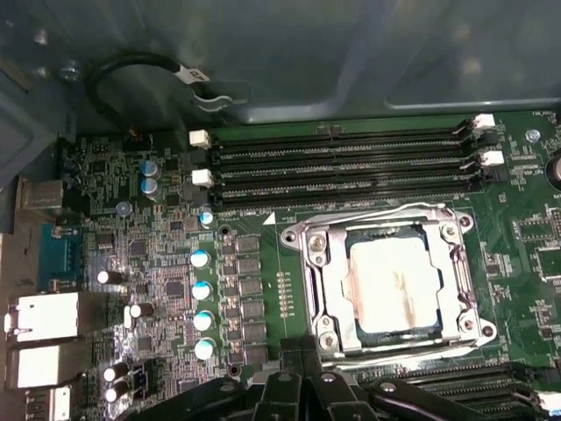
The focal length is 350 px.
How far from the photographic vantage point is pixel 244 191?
18.0 centimetres

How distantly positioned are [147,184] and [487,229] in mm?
178

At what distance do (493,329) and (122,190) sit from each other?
0.199 metres

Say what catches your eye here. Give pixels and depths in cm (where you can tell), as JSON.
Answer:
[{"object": "thin wire locking lever", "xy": [378, 213]}, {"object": "cpu cover", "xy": [326, 281], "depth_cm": 16.8}]

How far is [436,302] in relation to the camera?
0.169m

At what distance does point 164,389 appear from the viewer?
0.519 feet

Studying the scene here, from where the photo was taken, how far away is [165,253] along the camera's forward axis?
17.1 centimetres

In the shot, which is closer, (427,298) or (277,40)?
(277,40)

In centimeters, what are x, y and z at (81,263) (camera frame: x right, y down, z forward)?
(-9.5, 2.4, 16.7)

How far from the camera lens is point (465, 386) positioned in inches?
6.48

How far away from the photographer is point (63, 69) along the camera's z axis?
127 mm

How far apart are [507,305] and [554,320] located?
25 millimetres

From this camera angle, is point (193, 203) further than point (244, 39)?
Yes

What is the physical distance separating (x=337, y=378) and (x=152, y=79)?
0.439 ft

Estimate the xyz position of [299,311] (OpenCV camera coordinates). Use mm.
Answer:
(10, 47, 169)

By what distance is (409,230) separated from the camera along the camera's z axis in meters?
0.177

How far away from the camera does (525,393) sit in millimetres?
159

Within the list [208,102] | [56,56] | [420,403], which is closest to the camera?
[420,403]
